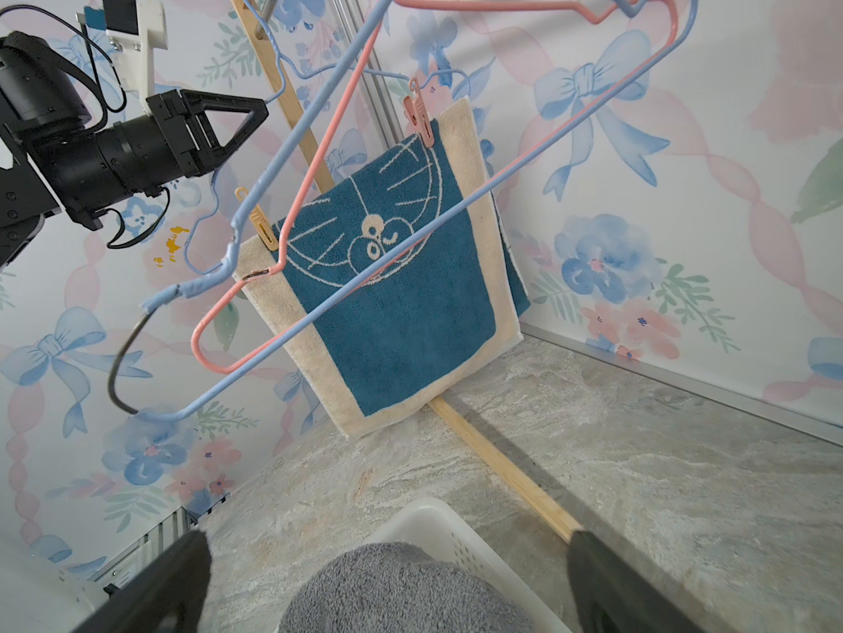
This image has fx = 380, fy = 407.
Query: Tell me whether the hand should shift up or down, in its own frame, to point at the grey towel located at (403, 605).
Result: Down
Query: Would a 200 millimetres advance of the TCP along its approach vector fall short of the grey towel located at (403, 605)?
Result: Nope
